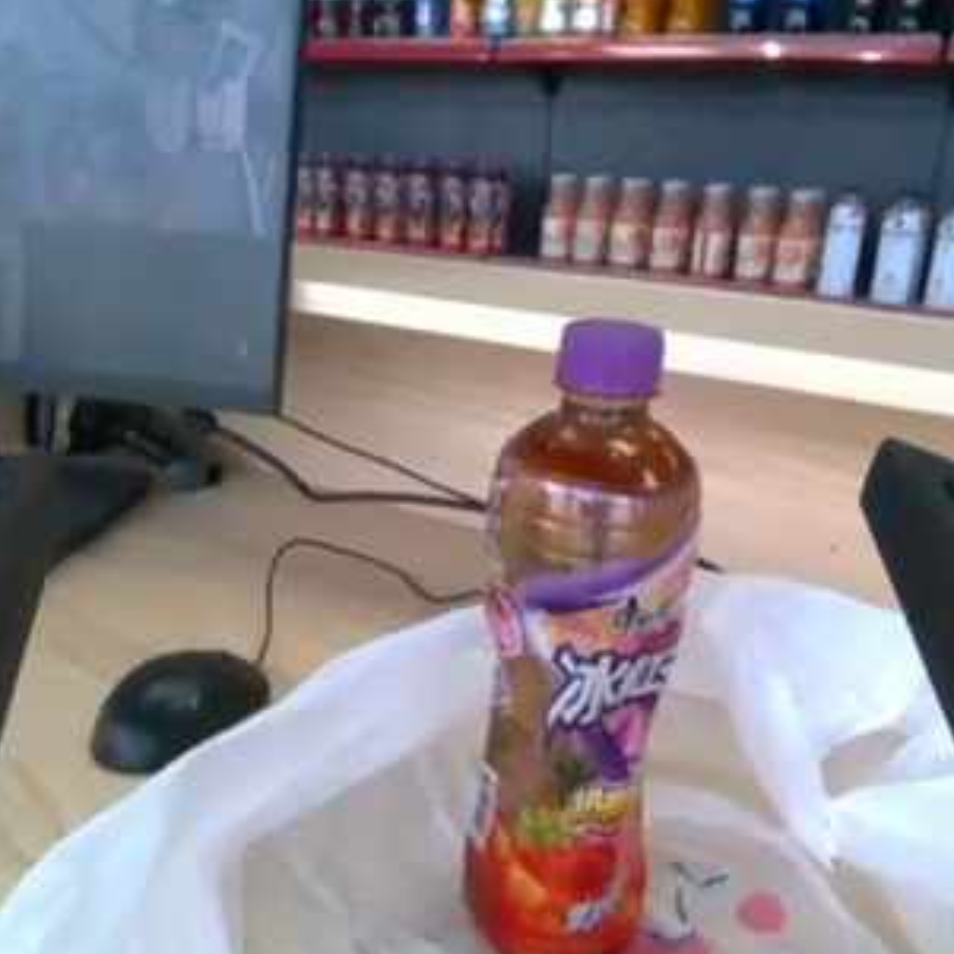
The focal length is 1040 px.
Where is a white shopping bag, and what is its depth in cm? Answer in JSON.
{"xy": [242, 911], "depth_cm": 36.8}
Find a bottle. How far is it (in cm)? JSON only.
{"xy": [594, 518], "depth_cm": 29.6}
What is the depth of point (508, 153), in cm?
225.0
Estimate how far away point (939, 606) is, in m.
0.106
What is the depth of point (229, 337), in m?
0.605
